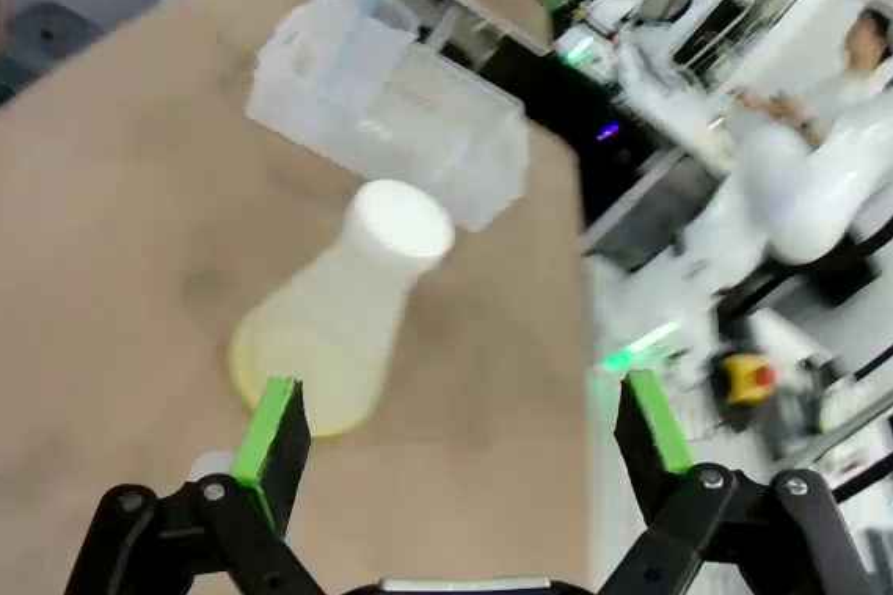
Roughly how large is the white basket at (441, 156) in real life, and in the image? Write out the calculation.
True size ≈ 29.4 cm
Edge pixels: (267, 46), (525, 176)
Apparent size = sqrt((525 - 267)^2 + (176 - 46)^2) = 289 px
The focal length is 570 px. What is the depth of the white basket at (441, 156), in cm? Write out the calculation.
Distance = focal length * true size / apparent size = 570 * 29.4 / 289 = 58.0 cm
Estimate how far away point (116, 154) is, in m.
0.405
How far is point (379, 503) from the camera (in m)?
0.341
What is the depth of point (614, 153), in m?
2.644
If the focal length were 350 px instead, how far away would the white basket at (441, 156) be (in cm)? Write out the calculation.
Distance = focal length * true size / apparent size = 350 * 29.4 / 289 = 35.6 cm
